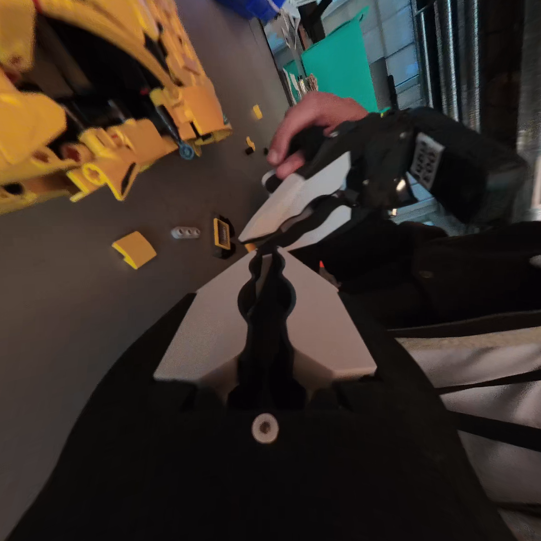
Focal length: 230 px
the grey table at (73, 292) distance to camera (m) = 0.100
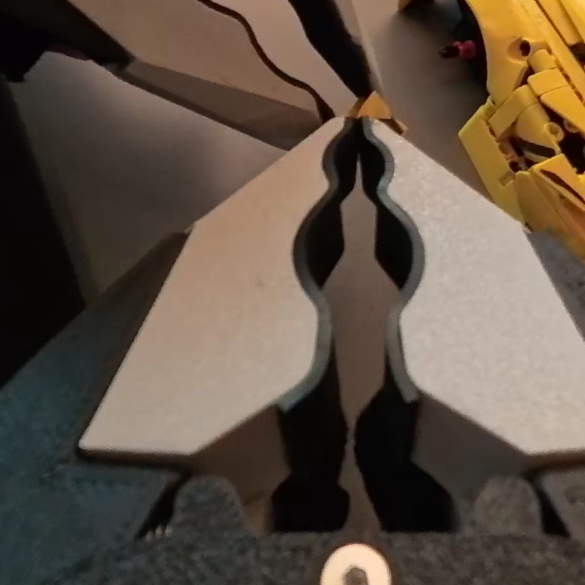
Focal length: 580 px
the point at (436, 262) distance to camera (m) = 0.089
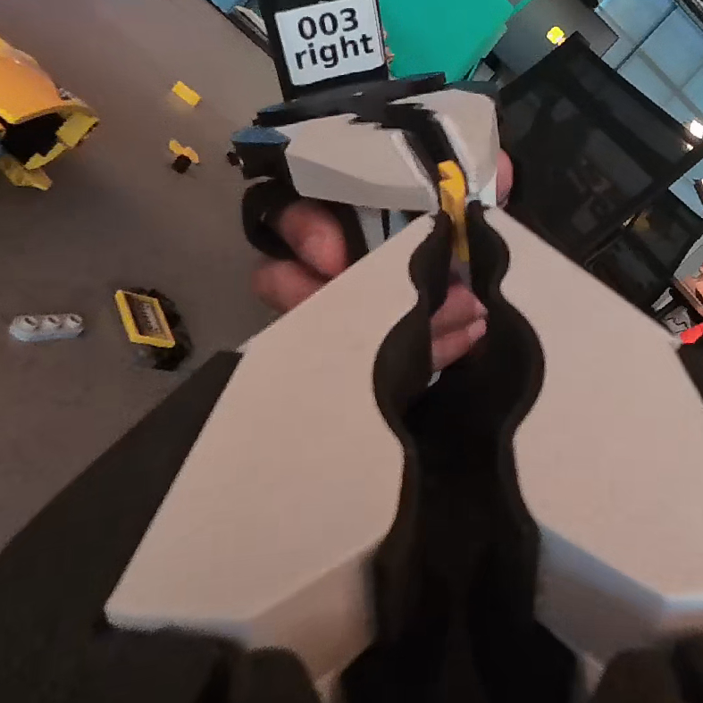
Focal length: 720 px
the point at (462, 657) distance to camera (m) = 0.231
